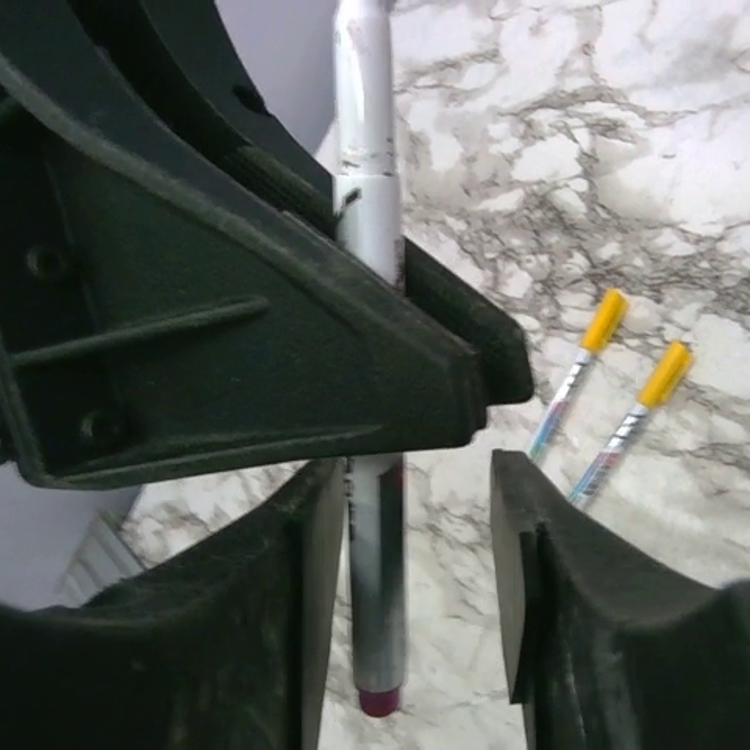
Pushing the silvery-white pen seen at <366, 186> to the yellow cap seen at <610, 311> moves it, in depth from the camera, farther
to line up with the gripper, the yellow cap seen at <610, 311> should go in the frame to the left.
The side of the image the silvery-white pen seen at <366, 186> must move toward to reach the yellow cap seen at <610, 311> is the right.
